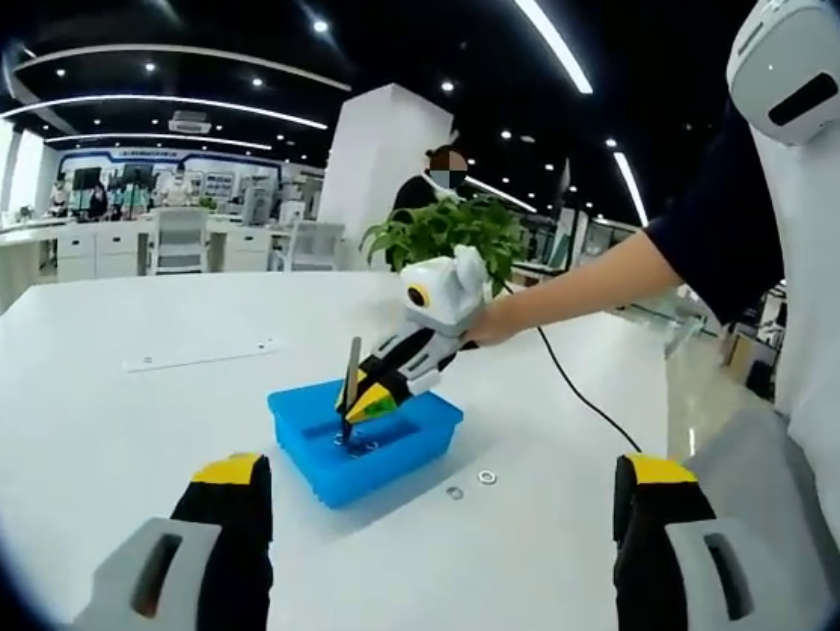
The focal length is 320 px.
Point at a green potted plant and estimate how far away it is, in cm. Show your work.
Position in the image: (480, 224)
Endpoints: (385, 220), (523, 253)
Size in the image = sqrt((523 - 385)^2 + (253 - 220)^2) = 142 px
Actual size ≈ 35.9 cm
Depth = focal length * actual size / size in the image = 320 * 35.9 / 142 = 80.9 cm
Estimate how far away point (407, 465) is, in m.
0.28
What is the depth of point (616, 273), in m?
0.29
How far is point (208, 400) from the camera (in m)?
0.30
